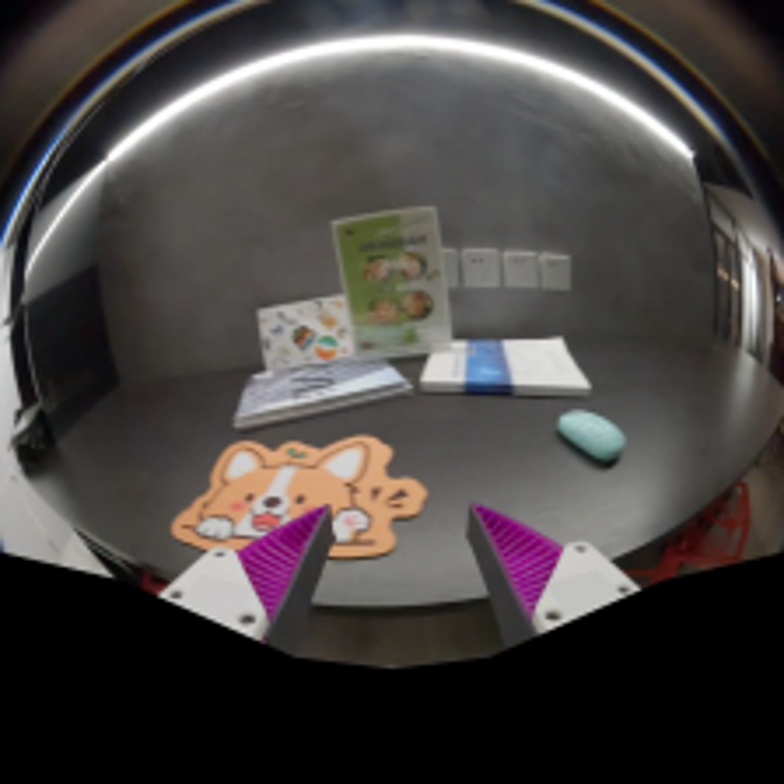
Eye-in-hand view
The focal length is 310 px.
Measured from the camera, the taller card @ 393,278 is 59.4 cm away.
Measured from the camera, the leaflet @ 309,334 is 67.8 cm away.
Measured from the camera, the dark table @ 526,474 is 31.1 cm away.
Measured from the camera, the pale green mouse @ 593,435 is 31.4 cm away.
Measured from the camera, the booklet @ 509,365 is 53.8 cm away.
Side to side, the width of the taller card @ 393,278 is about 20.9 cm.
